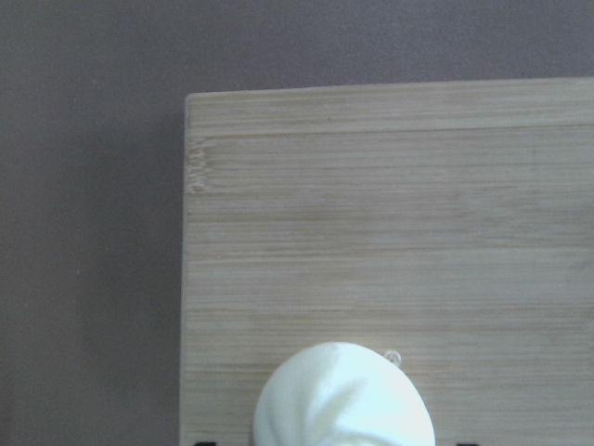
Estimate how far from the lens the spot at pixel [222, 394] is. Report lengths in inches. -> Around 6.4 in.
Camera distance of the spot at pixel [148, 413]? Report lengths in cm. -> The spot at pixel [148, 413] sits about 17.9 cm away.
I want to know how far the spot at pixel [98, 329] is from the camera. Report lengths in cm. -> Roughly 18.4 cm.
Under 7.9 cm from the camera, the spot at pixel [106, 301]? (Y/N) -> N
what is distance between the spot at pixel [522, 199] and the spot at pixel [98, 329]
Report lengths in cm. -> Around 18.0 cm.
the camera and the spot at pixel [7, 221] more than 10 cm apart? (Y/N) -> Y
